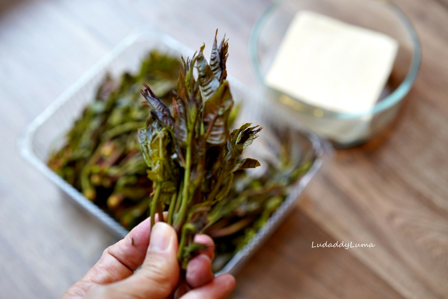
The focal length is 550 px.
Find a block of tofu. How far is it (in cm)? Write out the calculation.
Pixel: (332, 63)
Edges: (275, 57), (391, 69)
Size in pixels = √((391 - 275)² + (69 - 57)²) = 117 px
Physical size ≈ 9.9 cm
Depth = focal length · physical size / size in pixels = 550 · 9.9 / 117 = 46.5 cm
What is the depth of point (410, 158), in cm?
44.8
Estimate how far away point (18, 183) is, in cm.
42.9
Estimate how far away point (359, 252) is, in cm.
41.0
